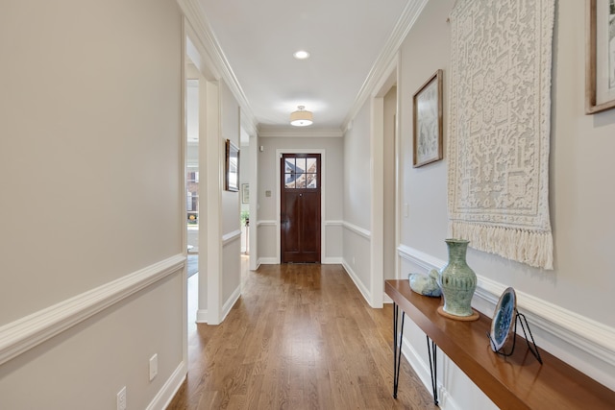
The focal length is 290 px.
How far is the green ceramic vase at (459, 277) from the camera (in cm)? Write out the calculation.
Endpoints: (460, 239), (456, 316)
Physical span ≈ 31.5 cm
Span in pixels = sqrt((460 - 456)^2 + (316 - 239)^2) = 77 px
Distance from the camera = focal length * physical span / span in pixels = 290 * 31.5 / 77 = 118.6 cm
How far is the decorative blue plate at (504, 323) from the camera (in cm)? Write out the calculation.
Endpoints: (510, 287), (496, 352)
Physical span ≈ 21.2 cm
Span in pixels = sqrt((510 - 496)^2 + (352 - 287)^2) = 66 px
Distance from the camera = focal length * physical span / span in pixels = 290 * 21.2 / 66 = 93.2 cm
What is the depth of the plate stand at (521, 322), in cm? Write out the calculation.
Endpoints: (517, 310), (542, 364)
Physical span ≈ 18.8 cm
Span in pixels = sqrt((542 - 517)^2 + (364 - 310)^2) = 60 px
Distance from the camera = focal length * physical span / span in pixels = 290 * 18.8 / 60 = 90.9 cm
